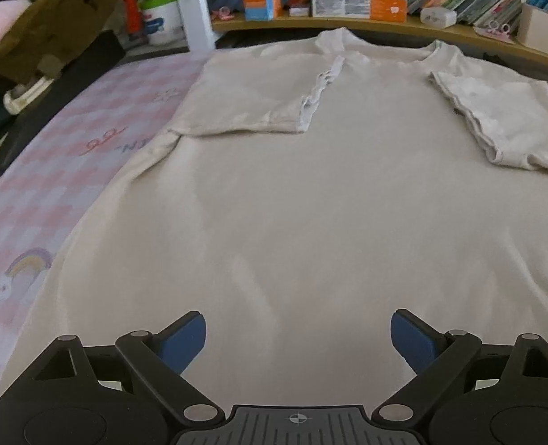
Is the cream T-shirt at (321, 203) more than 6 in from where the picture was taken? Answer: yes
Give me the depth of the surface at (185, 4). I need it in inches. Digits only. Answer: 17.0
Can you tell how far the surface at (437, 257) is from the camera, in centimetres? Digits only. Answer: 18.8
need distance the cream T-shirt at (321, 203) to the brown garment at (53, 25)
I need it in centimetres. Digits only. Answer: 51.4
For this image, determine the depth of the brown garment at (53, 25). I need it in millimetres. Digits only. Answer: 375
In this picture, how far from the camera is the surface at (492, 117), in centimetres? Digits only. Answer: 27.7
